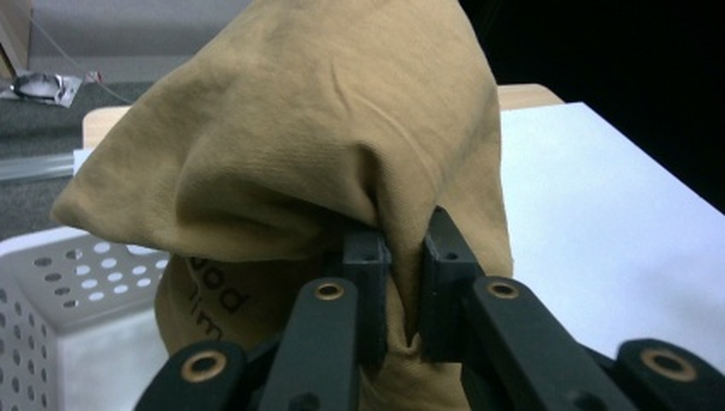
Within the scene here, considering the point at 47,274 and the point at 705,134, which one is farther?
the point at 705,134

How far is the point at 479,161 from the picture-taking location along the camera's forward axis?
4.83 inches

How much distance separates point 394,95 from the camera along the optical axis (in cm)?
8.9

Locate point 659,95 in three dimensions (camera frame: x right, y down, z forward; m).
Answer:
(0.812, -0.303, 1.007)

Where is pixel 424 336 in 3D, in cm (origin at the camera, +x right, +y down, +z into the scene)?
(1.4, 2.9, 8.2)

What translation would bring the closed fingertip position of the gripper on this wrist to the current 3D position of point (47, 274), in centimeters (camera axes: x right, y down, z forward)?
(-20.0, 3.4, 10.9)

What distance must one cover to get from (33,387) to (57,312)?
52 mm

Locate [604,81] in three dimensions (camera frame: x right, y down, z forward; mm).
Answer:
(745, -382, 1133)

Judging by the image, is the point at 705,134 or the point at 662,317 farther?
the point at 705,134

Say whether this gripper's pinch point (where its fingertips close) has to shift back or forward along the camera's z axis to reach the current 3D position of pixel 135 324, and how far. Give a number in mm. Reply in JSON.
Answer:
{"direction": "forward", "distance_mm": 154}

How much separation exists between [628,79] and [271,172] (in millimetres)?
1316

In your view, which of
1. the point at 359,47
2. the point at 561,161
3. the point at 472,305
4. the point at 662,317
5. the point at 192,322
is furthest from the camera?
the point at 561,161

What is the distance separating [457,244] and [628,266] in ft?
1.537

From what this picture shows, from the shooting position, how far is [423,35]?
9.7cm

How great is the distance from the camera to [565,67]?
124.2 cm

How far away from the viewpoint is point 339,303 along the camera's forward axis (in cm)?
6.7

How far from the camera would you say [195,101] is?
4.03 inches

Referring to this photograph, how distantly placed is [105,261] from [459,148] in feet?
0.794

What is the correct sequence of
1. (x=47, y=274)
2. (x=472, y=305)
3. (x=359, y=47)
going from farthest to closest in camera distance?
(x=47, y=274)
(x=359, y=47)
(x=472, y=305)

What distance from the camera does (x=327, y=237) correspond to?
10.0 centimetres

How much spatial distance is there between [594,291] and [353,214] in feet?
1.343

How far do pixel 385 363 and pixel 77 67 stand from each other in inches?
73.96

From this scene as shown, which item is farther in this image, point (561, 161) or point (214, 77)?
point (561, 161)

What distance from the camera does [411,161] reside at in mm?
88

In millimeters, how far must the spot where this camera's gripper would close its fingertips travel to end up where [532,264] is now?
344

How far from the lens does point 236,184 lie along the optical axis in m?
0.088

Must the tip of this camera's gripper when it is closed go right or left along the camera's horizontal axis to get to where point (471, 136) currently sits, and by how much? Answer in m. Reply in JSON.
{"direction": "right", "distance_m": 0.021}
